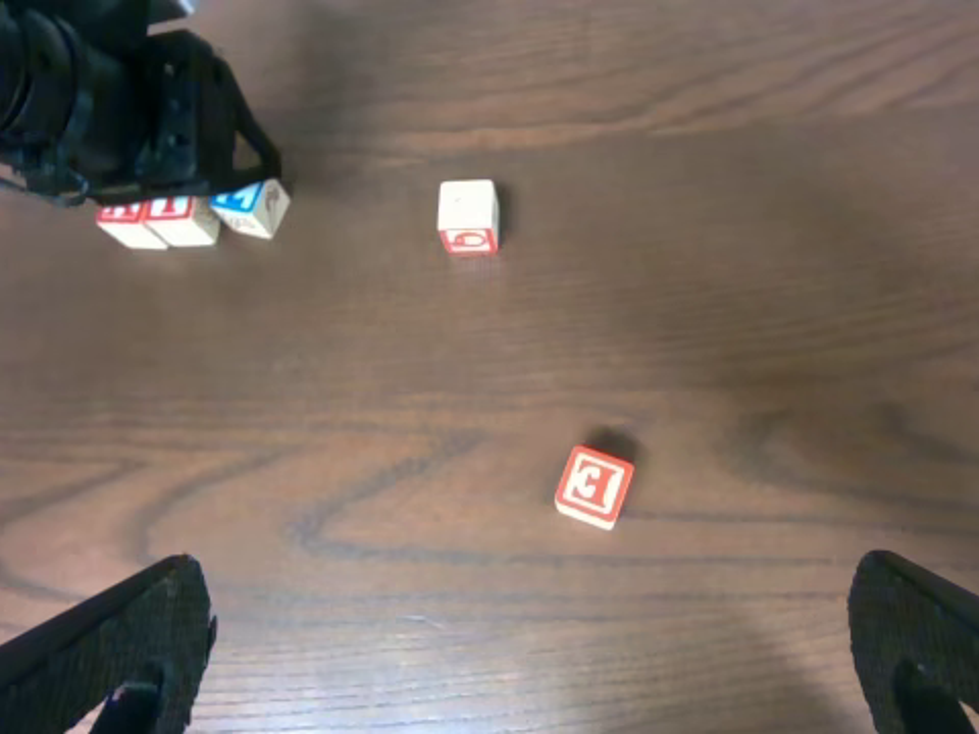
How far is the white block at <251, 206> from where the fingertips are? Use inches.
13.8 inches
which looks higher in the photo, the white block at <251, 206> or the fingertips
the white block at <251, 206>
